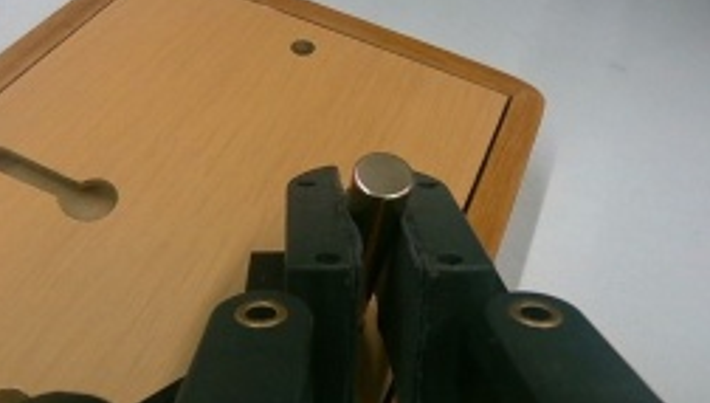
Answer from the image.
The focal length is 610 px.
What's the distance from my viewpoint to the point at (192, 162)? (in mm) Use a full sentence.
From the viewpoint of this photo, the point at (192, 162) is 137 mm away.
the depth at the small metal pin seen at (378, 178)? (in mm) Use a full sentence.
From the lens, the small metal pin seen at (378, 178) is about 96 mm away.
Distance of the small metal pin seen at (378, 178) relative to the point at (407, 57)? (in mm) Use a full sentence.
The 3D distance between the point at (407, 57) and the small metal pin seen at (378, 178) comes to 85 mm.
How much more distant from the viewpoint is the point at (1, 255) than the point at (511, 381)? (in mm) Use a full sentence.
The distance from the camera to the point at (1, 255) exceeds that to the point at (511, 381) by 49 mm.
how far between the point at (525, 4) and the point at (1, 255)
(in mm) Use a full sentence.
distance from the point at (525, 4) to the point at (1, 255) is roughly 198 mm
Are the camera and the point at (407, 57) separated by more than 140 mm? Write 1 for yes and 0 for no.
1
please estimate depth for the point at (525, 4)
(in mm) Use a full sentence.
The range from the camera to the point at (525, 4) is 236 mm.
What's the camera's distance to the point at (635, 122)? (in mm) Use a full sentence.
The camera sees the point at (635, 122) at a depth of 203 mm.
